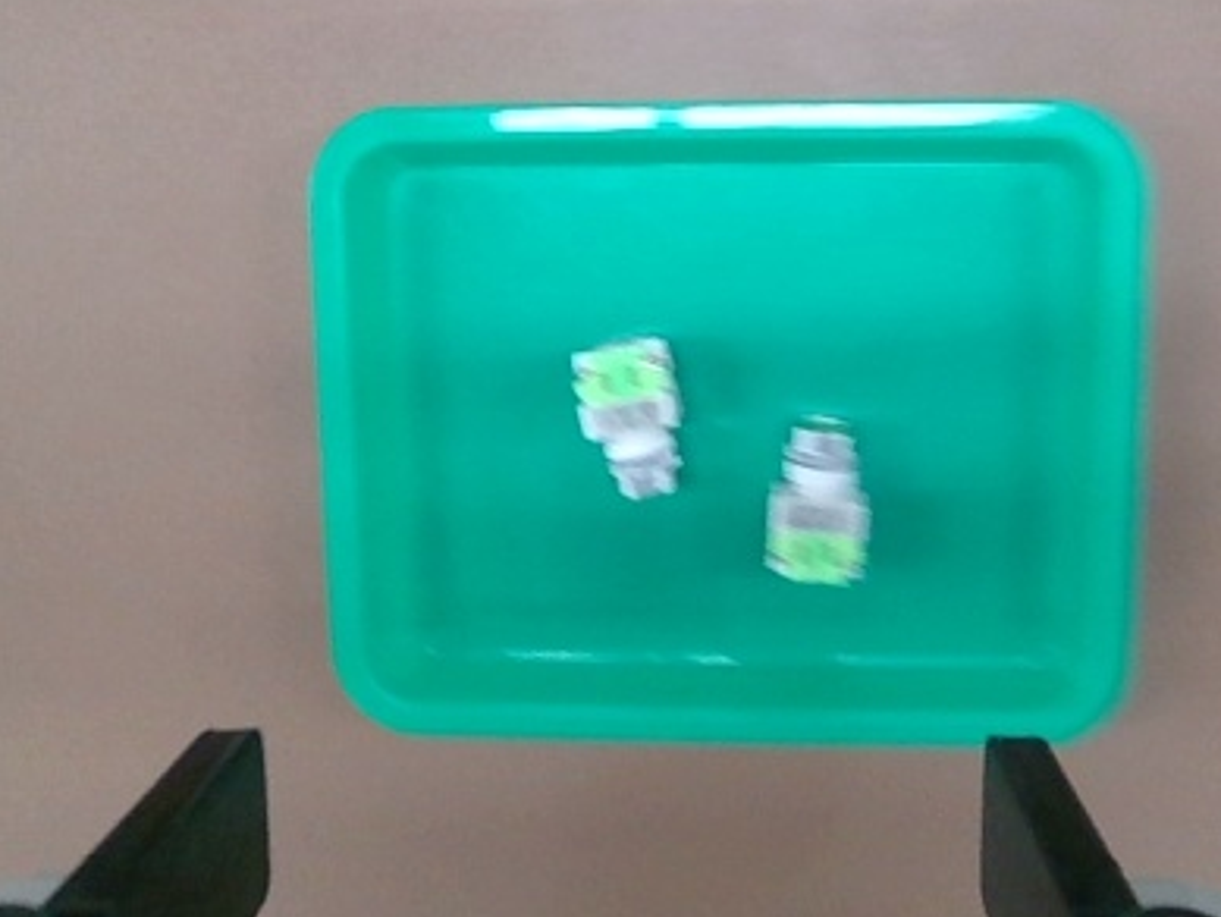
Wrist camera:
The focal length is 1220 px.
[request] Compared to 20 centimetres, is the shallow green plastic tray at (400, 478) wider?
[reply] Yes.
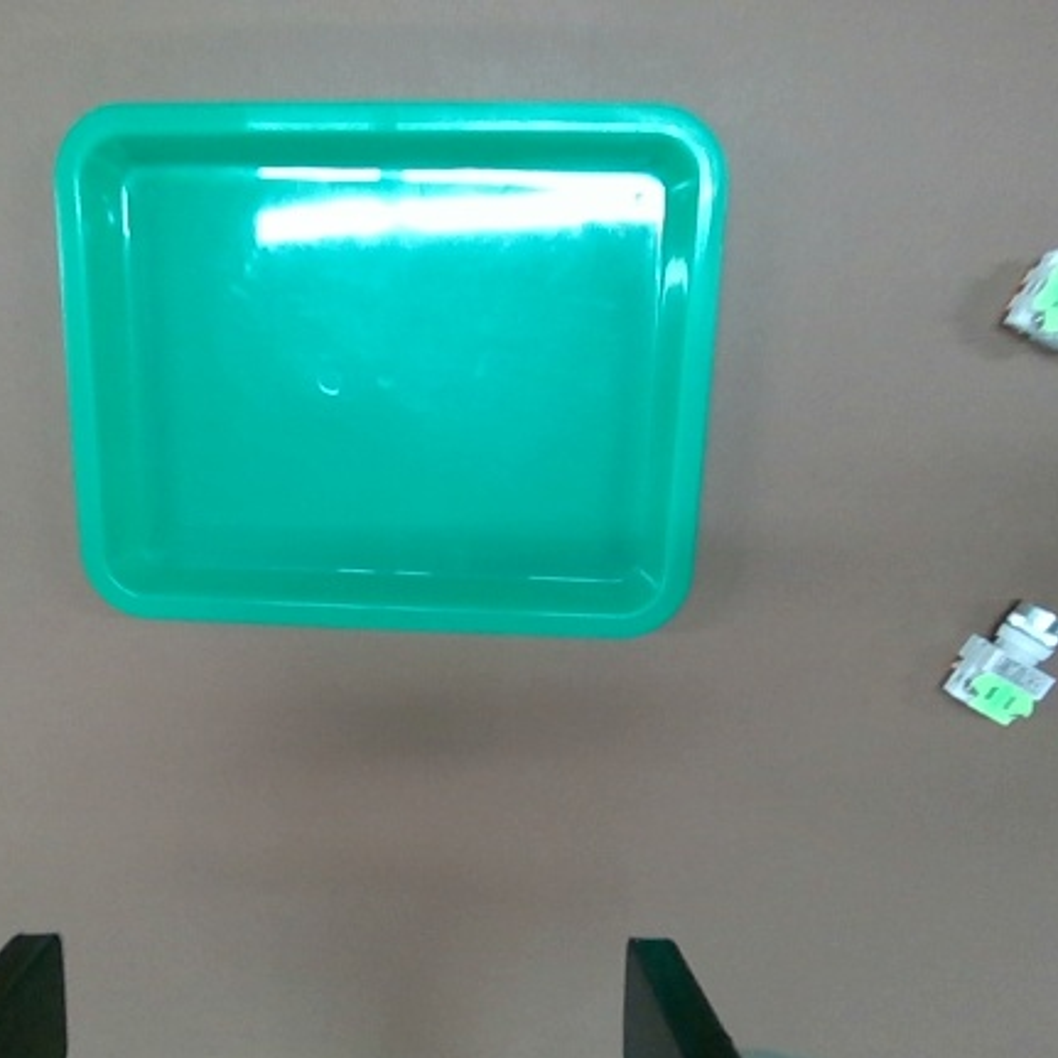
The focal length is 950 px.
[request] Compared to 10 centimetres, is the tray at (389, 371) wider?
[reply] Yes.
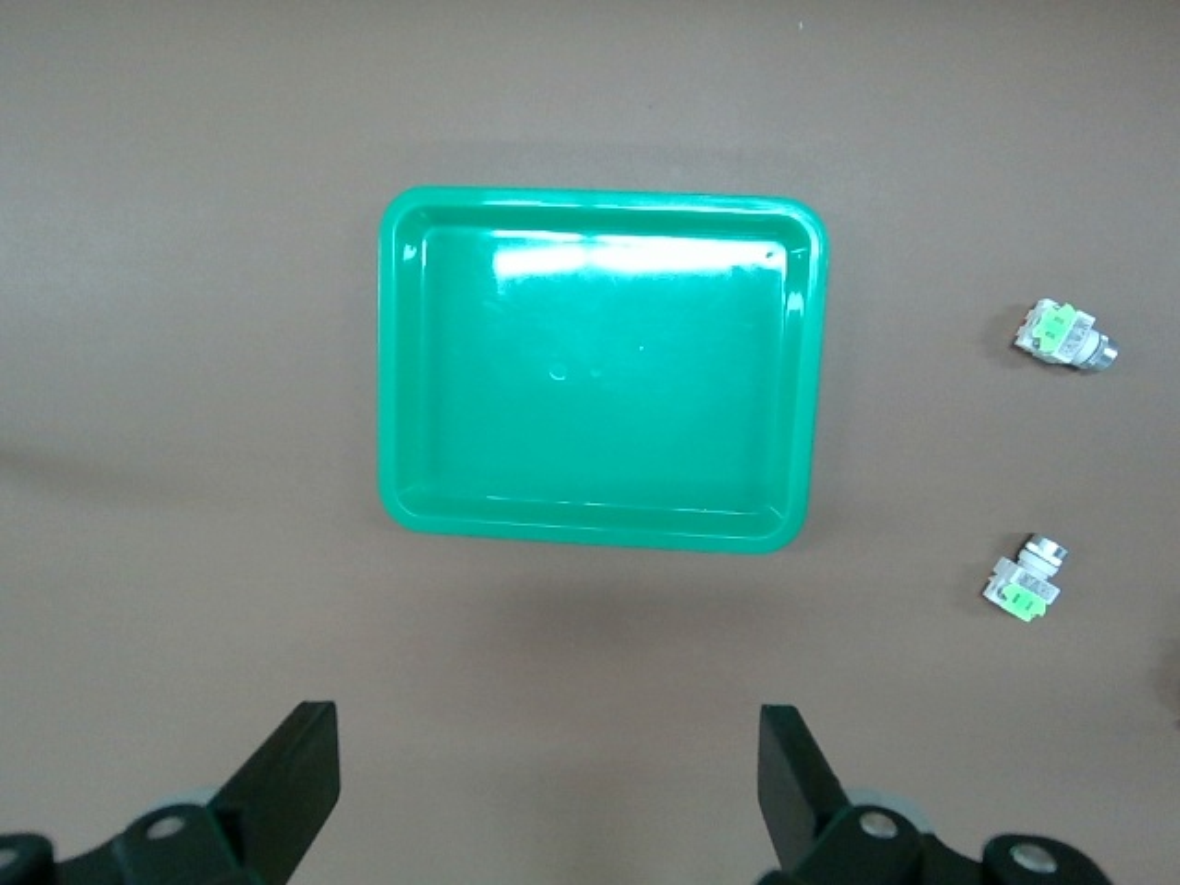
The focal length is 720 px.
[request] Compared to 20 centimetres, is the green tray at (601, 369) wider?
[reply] Yes.
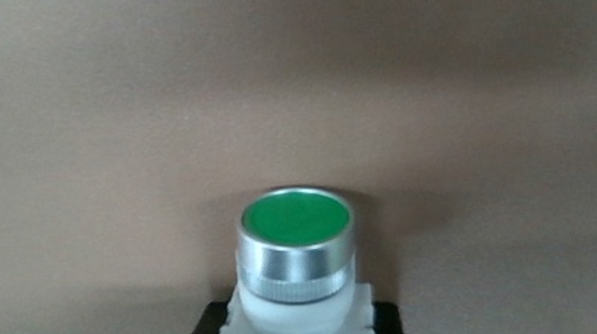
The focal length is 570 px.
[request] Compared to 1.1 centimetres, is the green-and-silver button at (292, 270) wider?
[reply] Yes.
